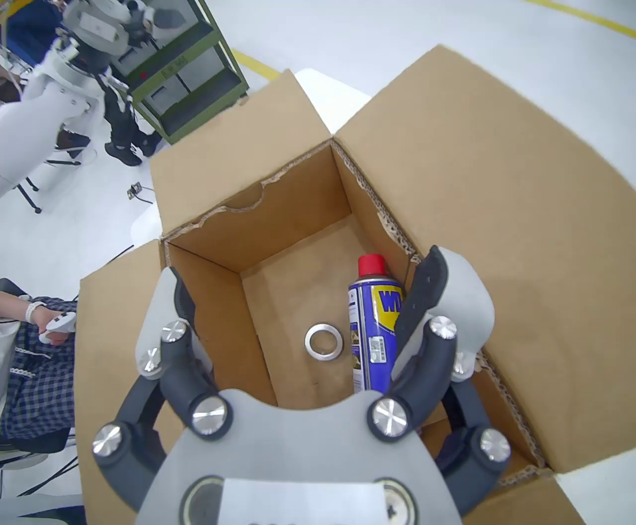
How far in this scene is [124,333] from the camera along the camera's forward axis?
0.774 ft

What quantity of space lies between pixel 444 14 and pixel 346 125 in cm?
209.8

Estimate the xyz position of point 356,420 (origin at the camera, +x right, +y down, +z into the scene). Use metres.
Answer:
(0.011, 0.041, 0.057)

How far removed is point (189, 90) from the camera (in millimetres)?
1503

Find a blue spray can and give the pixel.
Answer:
(371,324)

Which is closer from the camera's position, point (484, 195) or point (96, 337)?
point (484, 195)

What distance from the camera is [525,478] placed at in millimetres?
119

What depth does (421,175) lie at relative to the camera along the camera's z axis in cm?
18.8

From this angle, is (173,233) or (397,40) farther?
(397,40)

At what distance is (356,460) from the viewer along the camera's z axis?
0.051m

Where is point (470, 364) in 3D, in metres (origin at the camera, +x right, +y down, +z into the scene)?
(0.053, 0.036, 0.075)

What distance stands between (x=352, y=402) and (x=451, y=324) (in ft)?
0.136

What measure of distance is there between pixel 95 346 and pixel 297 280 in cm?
25.3

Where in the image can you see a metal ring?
[324,342]

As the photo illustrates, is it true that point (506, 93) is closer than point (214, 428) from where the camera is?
No

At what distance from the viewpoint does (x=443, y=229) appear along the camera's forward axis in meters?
0.173

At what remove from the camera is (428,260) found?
0.334 feet

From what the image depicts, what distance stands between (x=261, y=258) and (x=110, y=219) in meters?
1.782

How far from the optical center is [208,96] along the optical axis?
4.879ft
